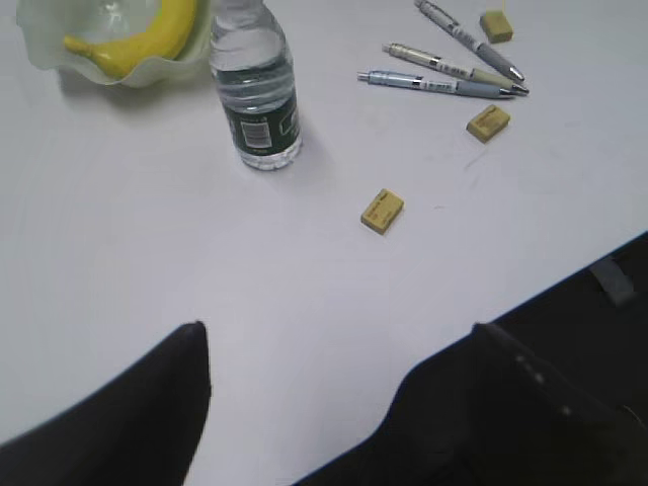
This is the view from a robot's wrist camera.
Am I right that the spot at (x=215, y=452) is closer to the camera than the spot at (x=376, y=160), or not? yes
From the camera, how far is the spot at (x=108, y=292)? 379 millimeters
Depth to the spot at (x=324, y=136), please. 443 millimeters
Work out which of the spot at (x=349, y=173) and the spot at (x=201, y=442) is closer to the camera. the spot at (x=201, y=442)
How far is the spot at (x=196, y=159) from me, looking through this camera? 435 millimeters
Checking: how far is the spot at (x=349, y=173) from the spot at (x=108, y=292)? 213 millimeters
